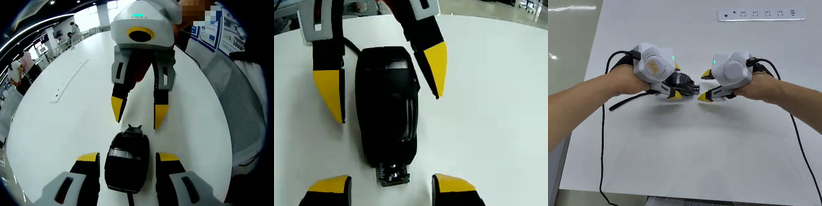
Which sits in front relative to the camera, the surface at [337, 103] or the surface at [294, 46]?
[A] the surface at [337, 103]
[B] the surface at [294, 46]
[A] the surface at [337, 103]
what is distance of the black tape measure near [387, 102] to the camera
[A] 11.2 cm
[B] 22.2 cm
[A] 11.2 cm
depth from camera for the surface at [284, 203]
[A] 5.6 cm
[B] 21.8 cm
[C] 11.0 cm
[C] 11.0 cm
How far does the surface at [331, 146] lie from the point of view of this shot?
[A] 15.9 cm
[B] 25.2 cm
[A] 15.9 cm
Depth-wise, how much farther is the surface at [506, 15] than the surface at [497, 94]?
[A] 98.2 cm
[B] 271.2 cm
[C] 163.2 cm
[B] 271.2 cm
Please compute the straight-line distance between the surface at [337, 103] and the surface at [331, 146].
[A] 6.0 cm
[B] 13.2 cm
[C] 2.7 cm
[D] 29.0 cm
[A] 6.0 cm
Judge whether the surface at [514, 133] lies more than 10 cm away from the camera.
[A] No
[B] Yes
[B] Yes
